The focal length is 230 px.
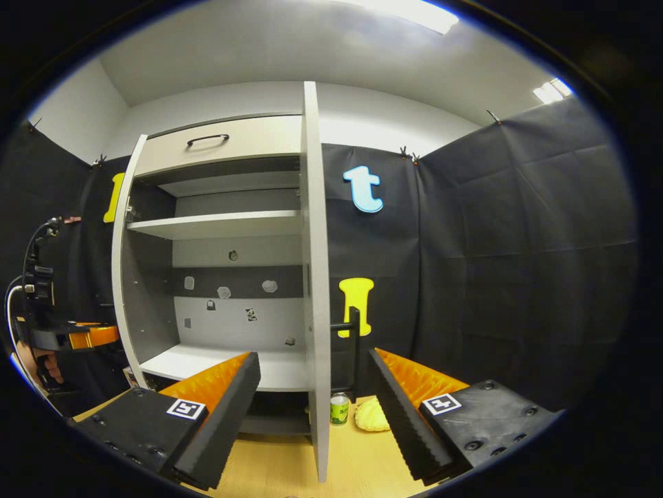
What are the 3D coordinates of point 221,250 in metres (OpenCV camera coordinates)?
(-0.385, 0.003, 0.709)

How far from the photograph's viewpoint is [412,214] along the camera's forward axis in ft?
3.698

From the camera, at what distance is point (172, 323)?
0.599 m

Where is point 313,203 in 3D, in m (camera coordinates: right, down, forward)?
(-0.016, -0.047, 0.201)

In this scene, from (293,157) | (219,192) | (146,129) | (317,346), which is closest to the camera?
(317,346)

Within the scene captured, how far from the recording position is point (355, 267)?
1013 millimetres

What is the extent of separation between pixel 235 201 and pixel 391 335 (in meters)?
0.997

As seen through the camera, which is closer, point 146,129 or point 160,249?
point 160,249

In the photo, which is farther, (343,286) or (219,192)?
(343,286)

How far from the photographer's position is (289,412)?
0.532 meters

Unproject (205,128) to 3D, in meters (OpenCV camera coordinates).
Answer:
(-0.329, -0.378, 0.446)

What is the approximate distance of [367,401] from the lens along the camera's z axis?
0.663 meters

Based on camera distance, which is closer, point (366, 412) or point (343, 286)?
point (366, 412)

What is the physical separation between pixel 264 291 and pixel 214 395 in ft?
2.234

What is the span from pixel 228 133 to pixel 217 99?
107.2 centimetres

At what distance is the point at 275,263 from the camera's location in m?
0.748

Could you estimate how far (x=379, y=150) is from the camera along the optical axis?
115.4cm

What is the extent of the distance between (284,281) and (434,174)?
0.972 meters

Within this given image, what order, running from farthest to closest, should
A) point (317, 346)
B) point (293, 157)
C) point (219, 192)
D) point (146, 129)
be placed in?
point (146, 129)
point (219, 192)
point (293, 157)
point (317, 346)

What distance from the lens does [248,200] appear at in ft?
2.397

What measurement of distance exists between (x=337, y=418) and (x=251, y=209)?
92.1 centimetres

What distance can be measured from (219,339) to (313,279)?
0.700 meters

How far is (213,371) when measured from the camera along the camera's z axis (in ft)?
0.327
